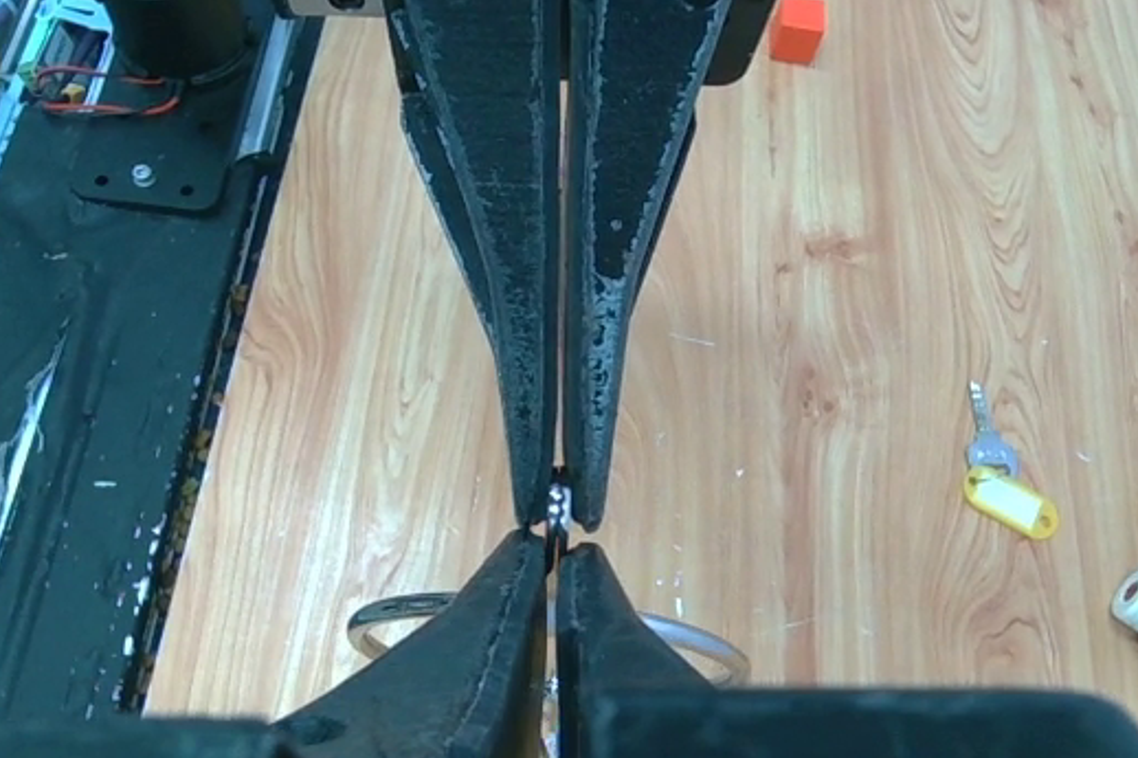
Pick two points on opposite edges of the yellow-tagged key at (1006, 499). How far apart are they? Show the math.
Real span ≈ 4.8 cm
Endpoints: (965, 477), (1056, 527)
Span in the image = sqrt((1056 - 965)^2 + (527 - 477)^2) = 104 px
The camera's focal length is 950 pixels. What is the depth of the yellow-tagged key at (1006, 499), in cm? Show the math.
Depth = focal length * real span / span in the image = 950 * 4.8 / 104 = 43.8 cm
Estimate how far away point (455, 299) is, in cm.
45.4
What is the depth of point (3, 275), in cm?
42.9
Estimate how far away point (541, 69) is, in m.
0.108
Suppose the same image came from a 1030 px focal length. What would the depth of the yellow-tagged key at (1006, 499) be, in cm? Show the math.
Depth = focal length * real span / span in the image = 1030 * 4.8 / 104 = 47.5 cm
